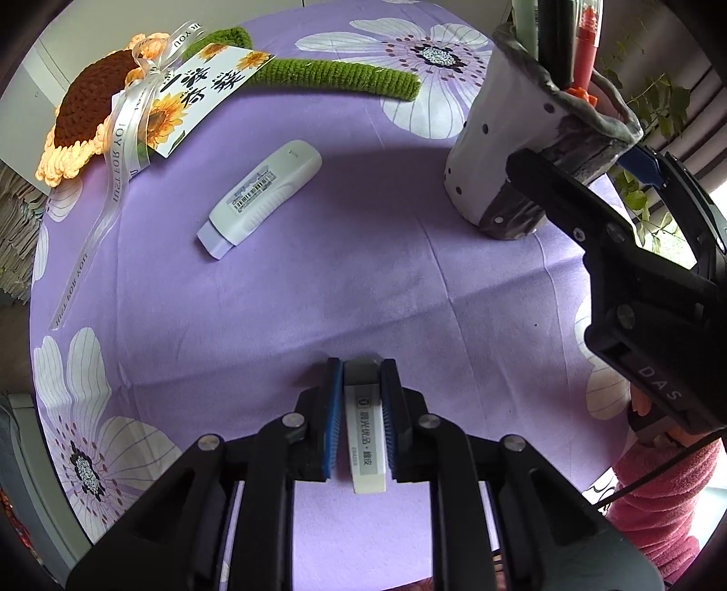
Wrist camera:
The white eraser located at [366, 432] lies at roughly 11 centimetres from the camera.
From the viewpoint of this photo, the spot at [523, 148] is 8 centimetres away.
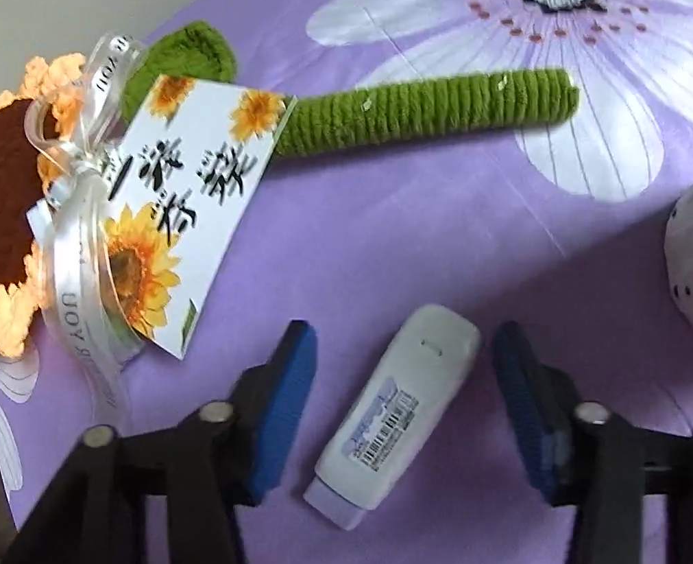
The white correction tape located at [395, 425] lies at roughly 12 centimetres from the camera.
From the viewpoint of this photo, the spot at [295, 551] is 13 centimetres away.
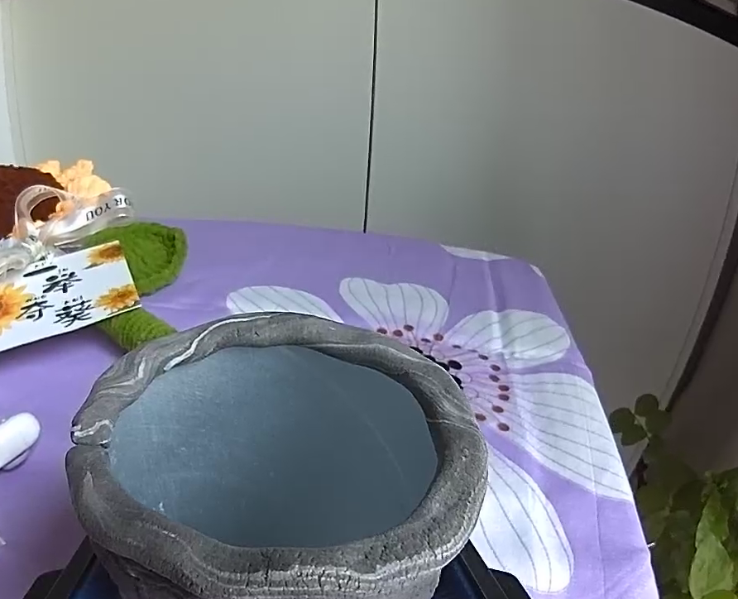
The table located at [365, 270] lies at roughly 39 centimetres from the camera.
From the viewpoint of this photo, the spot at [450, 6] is 54 centimetres away.
